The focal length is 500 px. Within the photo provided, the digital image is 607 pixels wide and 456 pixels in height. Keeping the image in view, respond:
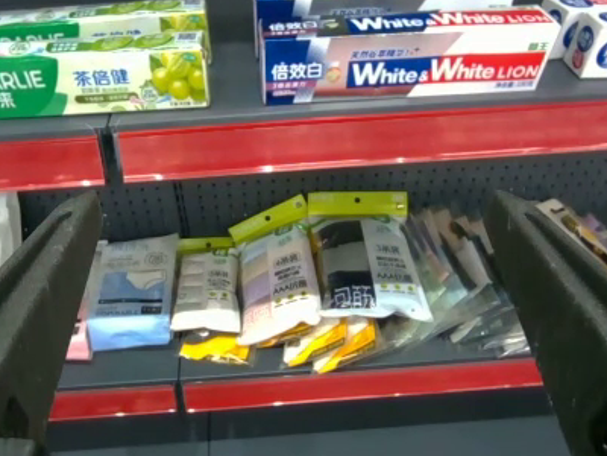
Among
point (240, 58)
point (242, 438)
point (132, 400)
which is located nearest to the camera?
point (240, 58)

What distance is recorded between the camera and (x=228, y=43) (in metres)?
0.494

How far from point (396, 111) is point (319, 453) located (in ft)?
2.573

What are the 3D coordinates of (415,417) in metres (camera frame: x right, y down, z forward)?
(0.223, 0.384, 1.039)

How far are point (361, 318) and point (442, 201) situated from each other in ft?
1.065

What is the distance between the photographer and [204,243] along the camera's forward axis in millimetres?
807

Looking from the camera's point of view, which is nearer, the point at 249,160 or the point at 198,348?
the point at 249,160

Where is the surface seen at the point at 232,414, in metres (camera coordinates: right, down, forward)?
(-0.146, 0.382, 1.012)

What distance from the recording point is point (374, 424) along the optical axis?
102.5cm

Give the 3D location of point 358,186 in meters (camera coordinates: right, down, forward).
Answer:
(0.088, -0.068, 0.830)

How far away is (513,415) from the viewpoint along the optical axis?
105.7cm

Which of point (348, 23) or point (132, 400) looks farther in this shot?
point (132, 400)

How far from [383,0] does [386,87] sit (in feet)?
0.291

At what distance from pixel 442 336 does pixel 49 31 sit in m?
0.618

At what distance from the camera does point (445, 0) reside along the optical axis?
442 mm

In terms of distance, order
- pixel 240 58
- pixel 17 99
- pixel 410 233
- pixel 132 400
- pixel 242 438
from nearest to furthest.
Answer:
pixel 17 99 < pixel 240 58 < pixel 132 400 < pixel 410 233 < pixel 242 438

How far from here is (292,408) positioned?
40.18 inches

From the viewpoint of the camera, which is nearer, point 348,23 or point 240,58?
point 348,23

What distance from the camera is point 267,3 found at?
432 millimetres

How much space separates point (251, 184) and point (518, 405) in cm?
73.3

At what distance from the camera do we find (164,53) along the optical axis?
0.362 meters

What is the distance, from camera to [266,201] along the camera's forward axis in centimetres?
82.0

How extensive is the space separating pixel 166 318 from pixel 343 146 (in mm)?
412
